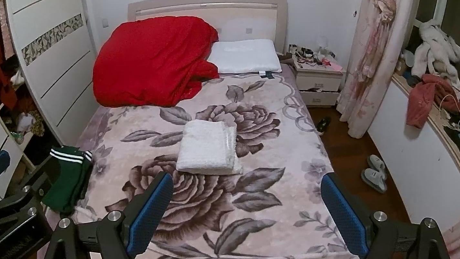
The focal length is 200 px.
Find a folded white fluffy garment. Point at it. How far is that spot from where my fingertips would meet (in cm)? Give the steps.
Where the fingertips would meet: at (251, 173), depth: about 12.9 cm
Folded white fluffy garment: at (209, 147), depth: about 85.2 cm
Ahead = object depth - fingertip depth = 85.2 - 12.9 = 72.3 cm
Right of the fingertips: about -17.4 cm
Down from the fingertips: about 8.7 cm
Total distance = sqrt(ahead^2 + right^2 + down^2) = sqrt(72.3^2 + (-17.4)^2 + 8.7^2) = 74.9 cm
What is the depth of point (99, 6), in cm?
130.5
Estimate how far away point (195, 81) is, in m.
1.302
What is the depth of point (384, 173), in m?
1.324
